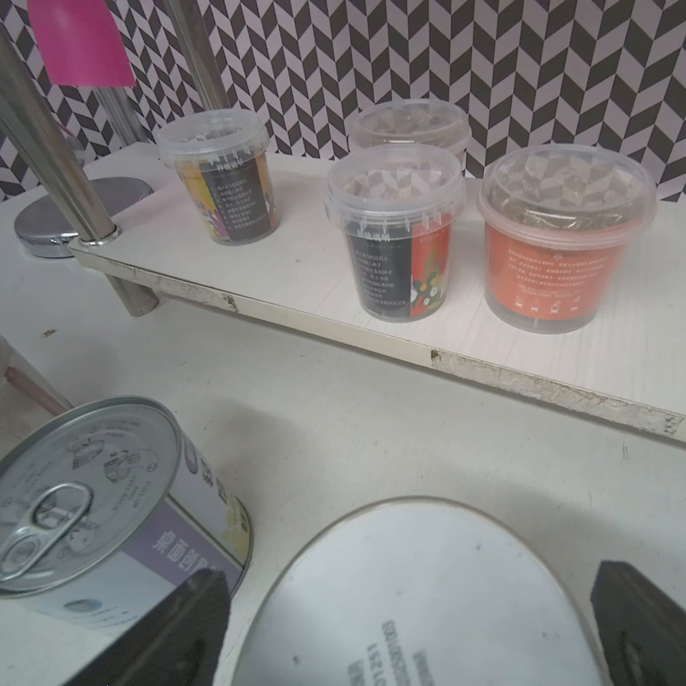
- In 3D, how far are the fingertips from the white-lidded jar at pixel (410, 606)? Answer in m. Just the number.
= 0.005
